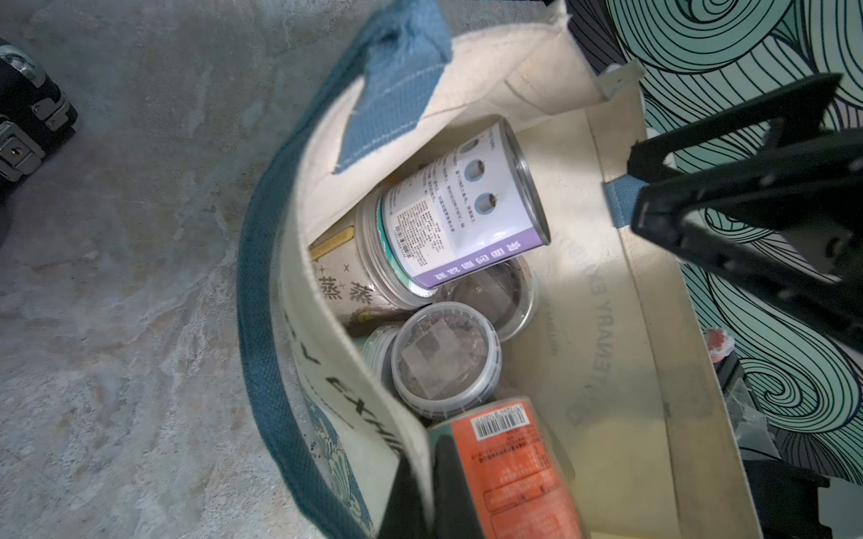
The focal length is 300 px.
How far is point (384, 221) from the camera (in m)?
0.188
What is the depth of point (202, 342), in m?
0.240
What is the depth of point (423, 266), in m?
0.185
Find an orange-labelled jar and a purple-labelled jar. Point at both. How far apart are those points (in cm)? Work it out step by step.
Orange-labelled jar: at (509, 470), depth ≈ 15.1 cm
Purple-labelled jar: at (461, 209), depth ≈ 16.6 cm
Difference in the image plane ≈ 12.7 cm
Depth difference = 16.6 - 15.1 = 1.5 cm
Straight-line distance = √(difference in the image plane² + depth difference²) = √(12.7² + 1.5²) = 12.8 cm
